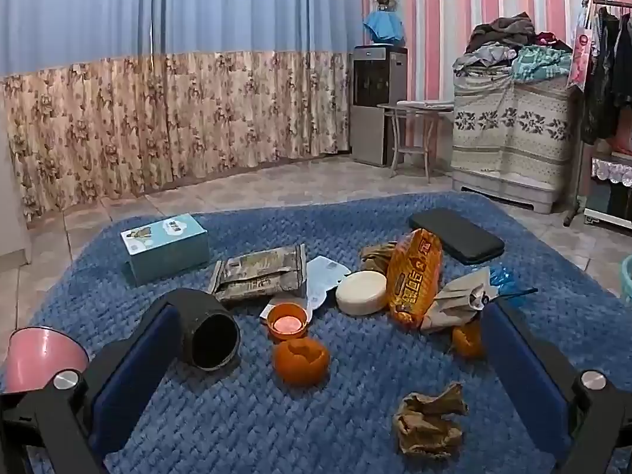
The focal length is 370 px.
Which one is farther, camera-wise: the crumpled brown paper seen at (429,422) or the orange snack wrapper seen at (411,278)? The orange snack wrapper sits farther back.
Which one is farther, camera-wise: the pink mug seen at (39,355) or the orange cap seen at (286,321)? The orange cap sits farther back.
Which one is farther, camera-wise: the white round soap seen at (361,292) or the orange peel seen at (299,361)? The white round soap sits farther back.
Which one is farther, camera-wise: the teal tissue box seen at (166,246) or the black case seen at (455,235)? The black case sits farther back.
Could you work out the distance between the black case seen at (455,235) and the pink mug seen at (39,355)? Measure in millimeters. About 527 millimeters.
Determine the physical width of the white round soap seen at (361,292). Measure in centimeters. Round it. Looks like 5 centimeters.
